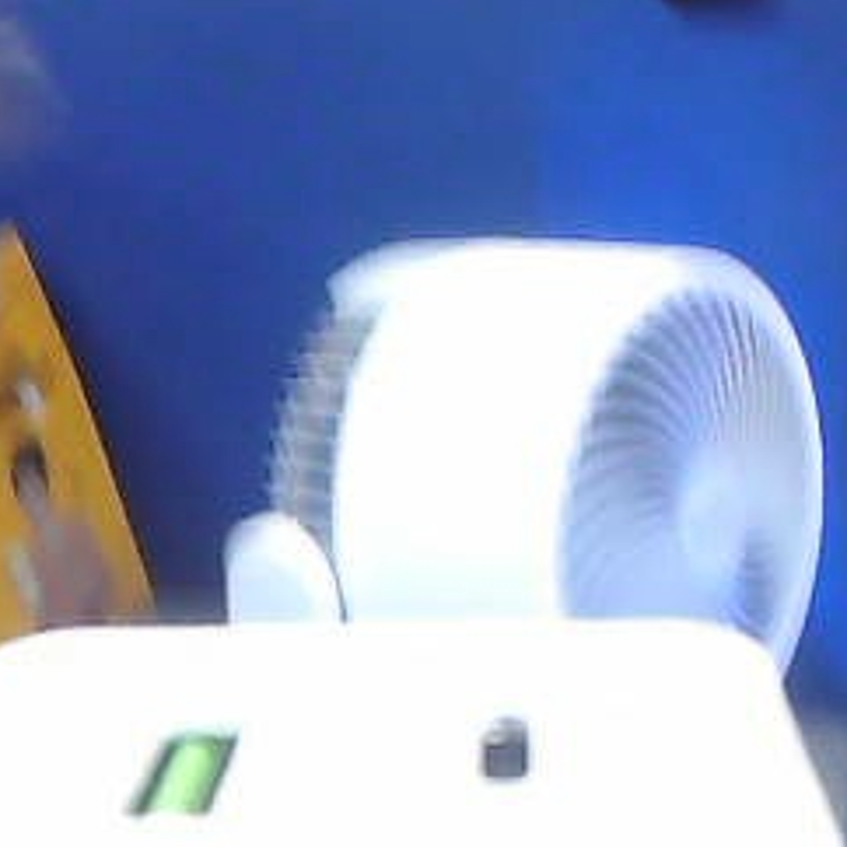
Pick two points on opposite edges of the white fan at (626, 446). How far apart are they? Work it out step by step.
Physical size ≈ 22.0 cm
Edge pixels: (281, 418), (822, 463)
Size in pixels = √((822 − 281)² + (463 − 418)²) = 543 px
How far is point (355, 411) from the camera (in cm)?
57.9
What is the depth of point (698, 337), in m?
0.590
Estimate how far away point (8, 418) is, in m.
0.836
